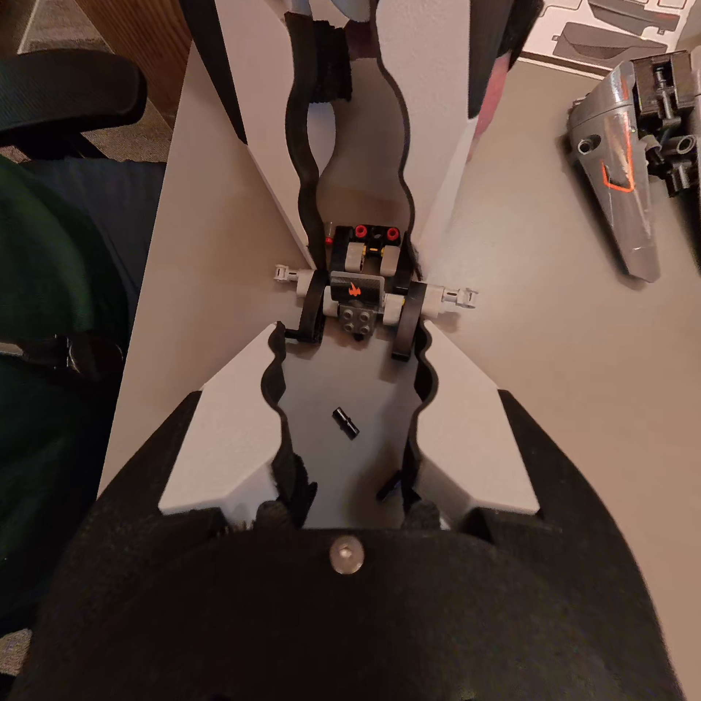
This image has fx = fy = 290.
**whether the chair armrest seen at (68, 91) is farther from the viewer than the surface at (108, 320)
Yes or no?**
yes

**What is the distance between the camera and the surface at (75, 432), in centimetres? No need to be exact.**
Roughly 18 centimetres.

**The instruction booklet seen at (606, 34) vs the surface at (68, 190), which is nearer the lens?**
The nearer one is the instruction booklet seen at (606, 34).

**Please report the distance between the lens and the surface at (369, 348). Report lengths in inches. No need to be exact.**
Close to 6 inches.

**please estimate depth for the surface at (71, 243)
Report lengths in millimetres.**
Looks like 205 millimetres.

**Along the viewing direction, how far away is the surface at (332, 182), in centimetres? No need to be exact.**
The camera is 17 centimetres from the surface at (332, 182).

